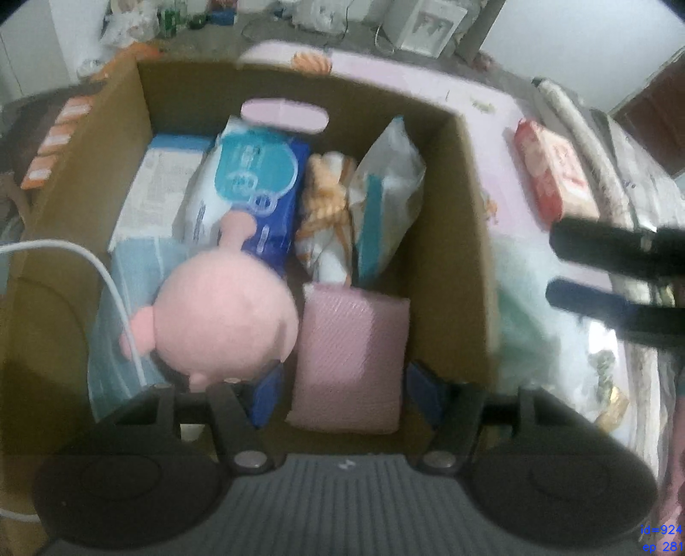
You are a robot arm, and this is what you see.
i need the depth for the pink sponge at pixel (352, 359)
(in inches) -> Depth: 9.0 inches.
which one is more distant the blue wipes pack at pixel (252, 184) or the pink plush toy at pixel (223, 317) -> The blue wipes pack, it's more distant.
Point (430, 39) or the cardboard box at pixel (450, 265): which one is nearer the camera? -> The closer one is the cardboard box at pixel (450, 265).
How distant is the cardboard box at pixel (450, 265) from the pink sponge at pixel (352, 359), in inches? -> About 3.8 inches, straight-line.
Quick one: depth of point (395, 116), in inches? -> Its depth is about 9.5 inches.
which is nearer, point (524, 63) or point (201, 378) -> Point (201, 378) is closer to the camera.
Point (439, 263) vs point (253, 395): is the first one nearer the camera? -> no
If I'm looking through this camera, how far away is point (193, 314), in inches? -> Looks like 6.7 inches.
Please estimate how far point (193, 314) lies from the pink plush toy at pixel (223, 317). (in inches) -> ~0.7 inches
